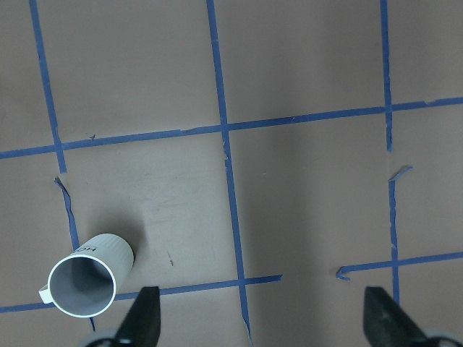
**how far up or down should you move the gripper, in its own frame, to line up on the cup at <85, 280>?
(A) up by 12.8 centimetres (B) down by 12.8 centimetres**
B

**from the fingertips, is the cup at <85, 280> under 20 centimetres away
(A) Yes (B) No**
B

